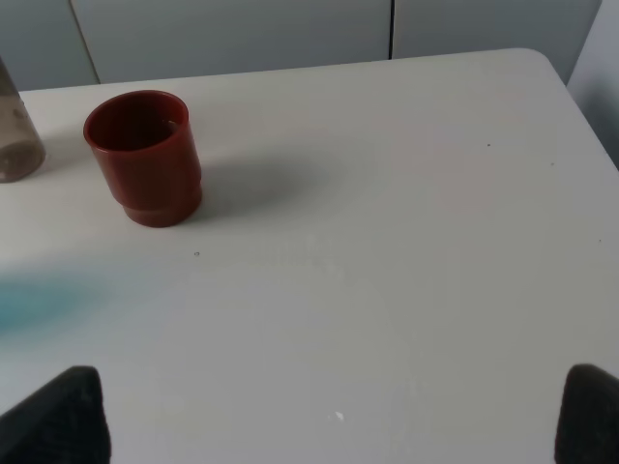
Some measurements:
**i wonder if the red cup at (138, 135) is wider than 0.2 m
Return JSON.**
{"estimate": false}

